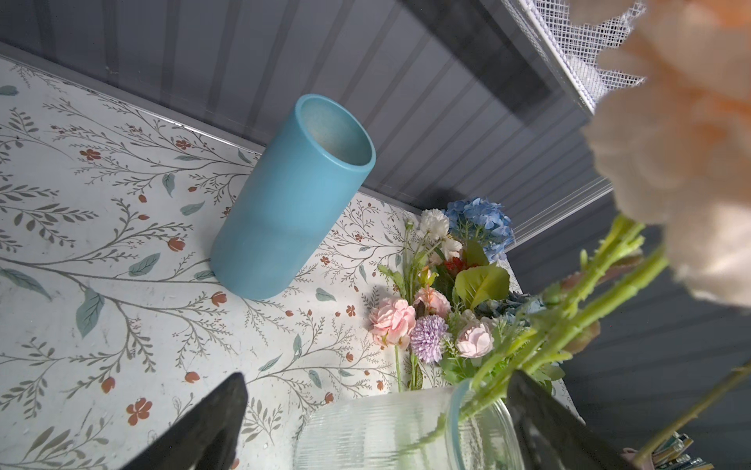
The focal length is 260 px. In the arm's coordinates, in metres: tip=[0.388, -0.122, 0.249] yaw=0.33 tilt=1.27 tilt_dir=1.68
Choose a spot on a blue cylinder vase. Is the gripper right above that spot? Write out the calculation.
Blue cylinder vase: pixel (317, 162)
Spot straight below the gripper: (227, 450)
Error right in the image ≈ -0.032 m (measured parallel to the ground, though from here the point appears right of the landing spot)
Error up in the image ≈ 0.132 m
Image right, in the arm's axes = (cos(yaw), sin(yaw)) = (cos(0.33), sin(0.33)) = (0.946, 0.324)
Image up, in the arm's axes = (-sin(yaw), cos(yaw)) = (-0.324, 0.946)
Move = error right × image right + error up × image up = -0.032 × (0.946, 0.324) + 0.132 × (-0.324, 0.946) = (-0.073, 0.115) m
Goal = tip + move = (0.388, -0.122) + (-0.073, 0.115) = (0.315, -0.007) m
Length of the move = √((-0.073)² + 0.115²) = 0.136 m
Lined up (within 0.02 m)? 0.136 ≥ 0.02, so no
